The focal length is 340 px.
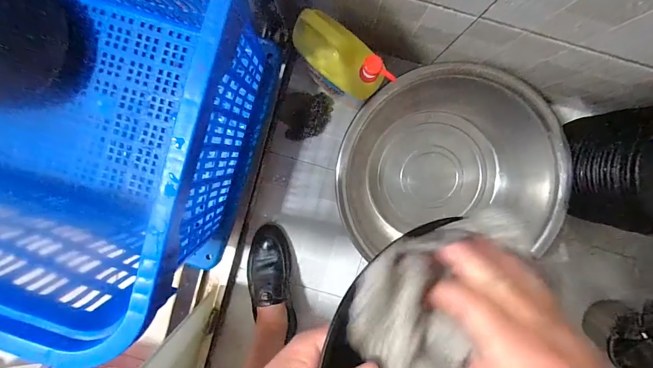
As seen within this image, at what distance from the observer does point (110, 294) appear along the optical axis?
16.93 inches

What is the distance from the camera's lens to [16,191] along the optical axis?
59.2 centimetres

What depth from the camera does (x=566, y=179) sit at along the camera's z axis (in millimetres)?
679

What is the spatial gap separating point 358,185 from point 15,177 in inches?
25.31

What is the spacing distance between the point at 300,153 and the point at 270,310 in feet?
1.211

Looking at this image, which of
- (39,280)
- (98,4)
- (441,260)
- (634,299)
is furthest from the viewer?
(634,299)

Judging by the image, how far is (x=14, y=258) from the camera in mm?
423

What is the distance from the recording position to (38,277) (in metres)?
0.409

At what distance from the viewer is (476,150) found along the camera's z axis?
0.816 metres

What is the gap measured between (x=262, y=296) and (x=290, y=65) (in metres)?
0.520

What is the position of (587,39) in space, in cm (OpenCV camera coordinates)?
(37.1, -20.4, 48.7)

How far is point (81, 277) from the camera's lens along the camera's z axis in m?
0.436

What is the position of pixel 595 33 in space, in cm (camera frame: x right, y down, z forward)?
(36.7, -20.5, 46.8)

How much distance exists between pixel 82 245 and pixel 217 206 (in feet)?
0.672

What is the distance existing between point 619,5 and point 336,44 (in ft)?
1.174

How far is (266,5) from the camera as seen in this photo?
700mm

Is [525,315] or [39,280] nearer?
[525,315]

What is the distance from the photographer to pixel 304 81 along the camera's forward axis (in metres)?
0.789

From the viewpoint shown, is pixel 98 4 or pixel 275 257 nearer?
pixel 98 4

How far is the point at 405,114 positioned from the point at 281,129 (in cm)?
29.4

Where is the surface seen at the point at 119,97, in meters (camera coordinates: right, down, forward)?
(-0.382, -0.160, 0.634)

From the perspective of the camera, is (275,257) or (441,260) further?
(275,257)

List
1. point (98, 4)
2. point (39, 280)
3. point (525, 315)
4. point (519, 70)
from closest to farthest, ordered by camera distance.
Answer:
point (525, 315), point (39, 280), point (98, 4), point (519, 70)
